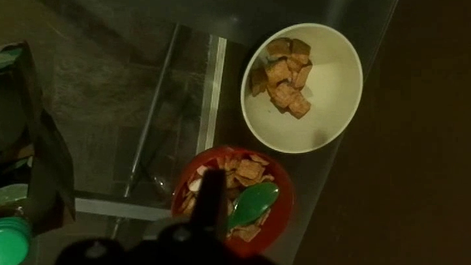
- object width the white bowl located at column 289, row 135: 11cm
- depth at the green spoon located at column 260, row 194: 46cm
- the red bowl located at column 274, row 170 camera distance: 45cm
